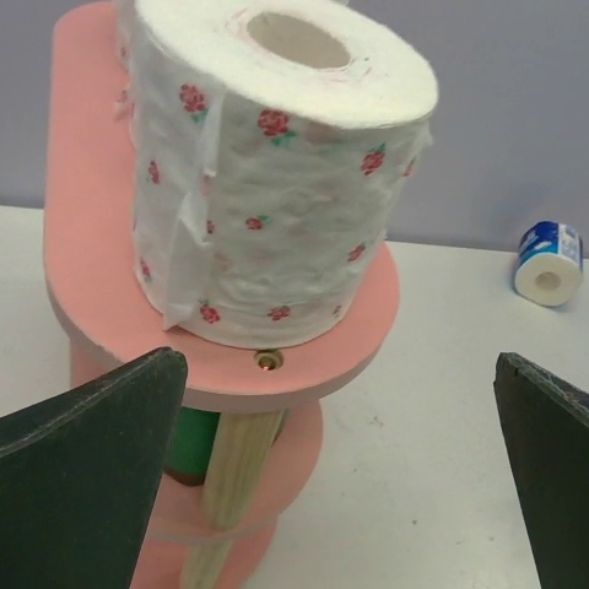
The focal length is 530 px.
**What distance along the pointing axis separates the jaws from the wooden post at (248, 430), in m?**
0.030

**The wooden post at (248, 430) is to the right of the end effector, true? Return a boolean.**
False

